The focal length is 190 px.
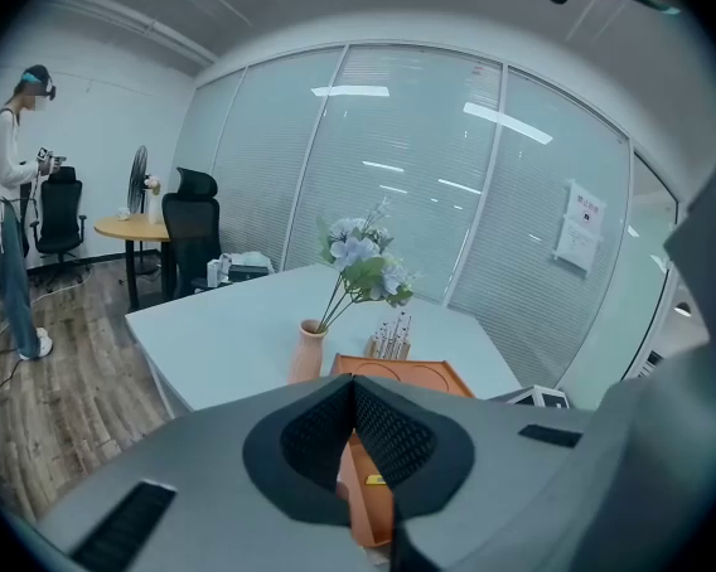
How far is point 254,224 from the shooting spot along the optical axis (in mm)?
1370

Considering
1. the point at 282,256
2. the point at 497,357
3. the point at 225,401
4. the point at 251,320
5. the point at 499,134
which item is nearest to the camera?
the point at 225,401

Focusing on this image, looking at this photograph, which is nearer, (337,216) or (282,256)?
(337,216)

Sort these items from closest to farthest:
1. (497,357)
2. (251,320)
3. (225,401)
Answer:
(225,401), (251,320), (497,357)

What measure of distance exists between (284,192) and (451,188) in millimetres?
1109

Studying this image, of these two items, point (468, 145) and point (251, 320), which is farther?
point (468, 145)

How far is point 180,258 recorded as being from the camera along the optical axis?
2.777 feet

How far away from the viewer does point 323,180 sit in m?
1.12

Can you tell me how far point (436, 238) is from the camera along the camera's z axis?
1.01 m

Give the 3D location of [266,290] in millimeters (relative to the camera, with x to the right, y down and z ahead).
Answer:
(-327, 18, 644)

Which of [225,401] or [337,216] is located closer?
[225,401]

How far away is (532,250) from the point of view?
2.824 feet

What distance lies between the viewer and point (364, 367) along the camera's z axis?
1.071ft

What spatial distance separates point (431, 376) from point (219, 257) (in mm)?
1440

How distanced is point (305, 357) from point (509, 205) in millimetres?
1224

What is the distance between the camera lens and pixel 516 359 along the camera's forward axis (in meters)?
1.00

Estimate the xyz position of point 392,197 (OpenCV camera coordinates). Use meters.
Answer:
(0.202, -0.515, 1.026)

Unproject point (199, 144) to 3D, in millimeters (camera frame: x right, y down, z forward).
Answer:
(-1759, -1552, 1412)

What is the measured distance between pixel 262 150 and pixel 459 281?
1.72 meters

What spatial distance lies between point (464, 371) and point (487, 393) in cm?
9.7

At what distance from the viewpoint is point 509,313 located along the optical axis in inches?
38.15

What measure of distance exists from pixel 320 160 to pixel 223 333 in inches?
46.51

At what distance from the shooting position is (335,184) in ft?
3.63
